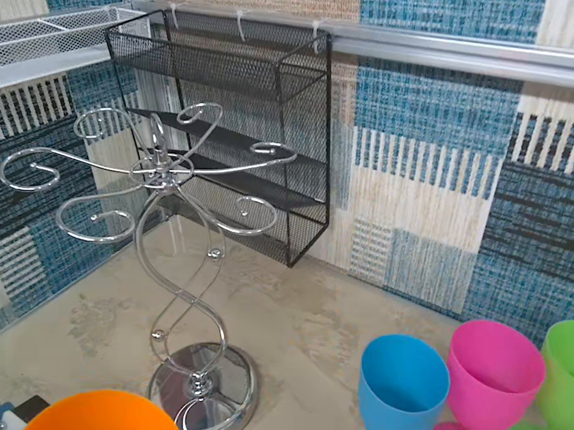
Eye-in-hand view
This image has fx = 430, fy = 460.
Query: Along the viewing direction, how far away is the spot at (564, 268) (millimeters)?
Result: 586 mm.
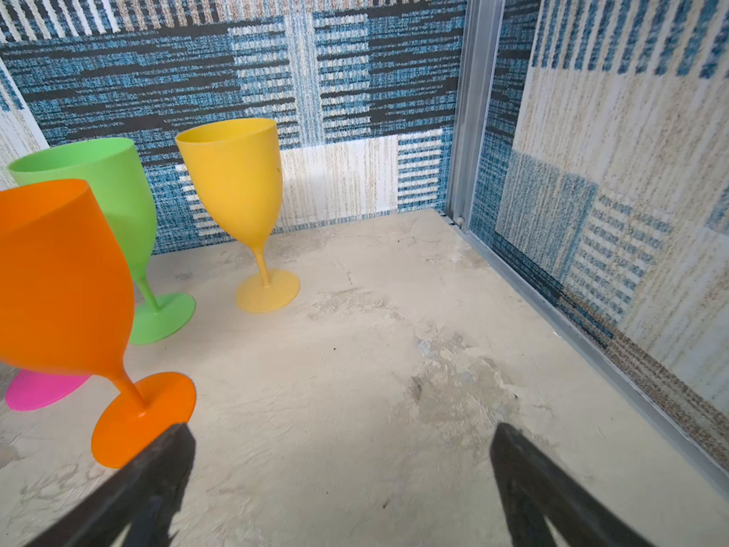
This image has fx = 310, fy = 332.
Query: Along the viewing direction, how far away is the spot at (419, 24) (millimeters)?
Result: 401 mm.
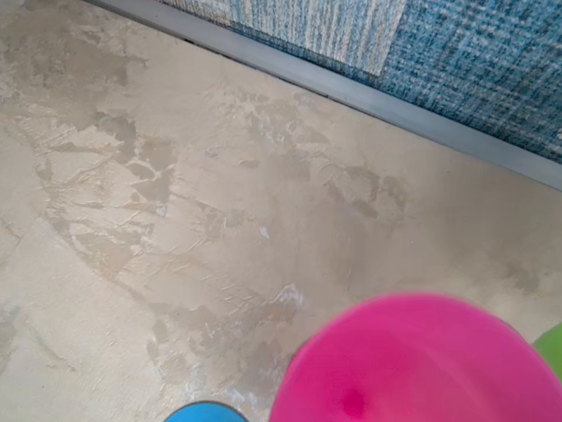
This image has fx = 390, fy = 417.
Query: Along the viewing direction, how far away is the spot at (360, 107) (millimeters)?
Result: 322 mm.
